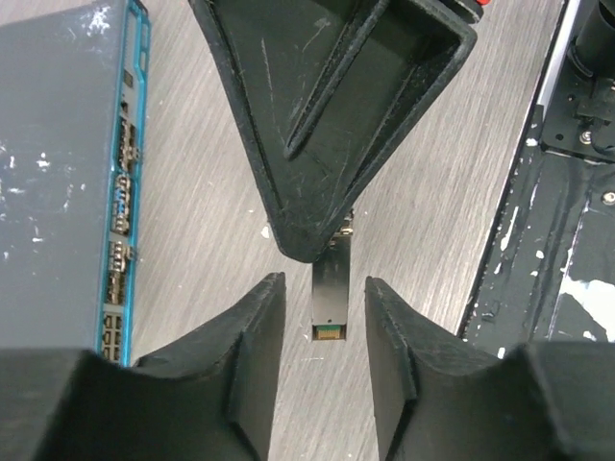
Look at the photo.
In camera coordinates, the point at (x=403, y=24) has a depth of 10 cm.
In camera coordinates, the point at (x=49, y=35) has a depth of 48 cm.
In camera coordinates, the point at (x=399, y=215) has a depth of 37 cm.
